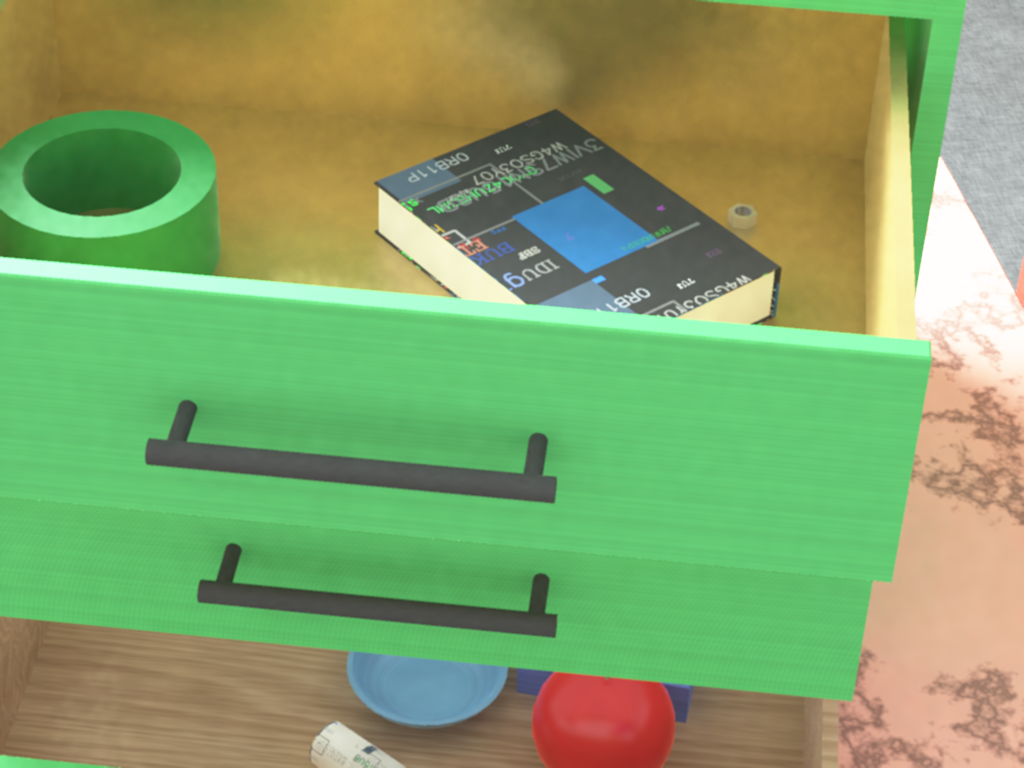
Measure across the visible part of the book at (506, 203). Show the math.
Real span ≈ 16.7 cm
Endpoints: (379, 192), (717, 222)
Apparent span = √((717 - 379)² + (222 - 192)²) = 339 px
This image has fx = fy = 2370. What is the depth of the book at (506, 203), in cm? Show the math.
Depth = focal length × real span / apparent span = 2370 × 16.7 / 339 = 116.8 cm
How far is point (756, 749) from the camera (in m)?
1.307
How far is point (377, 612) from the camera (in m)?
1.094
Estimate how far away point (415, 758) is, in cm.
129.4
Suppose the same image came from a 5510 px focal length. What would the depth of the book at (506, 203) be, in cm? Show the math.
Depth = focal length × real span / apparent span = 5510 × 16.7 / 339 = 271.4 cm
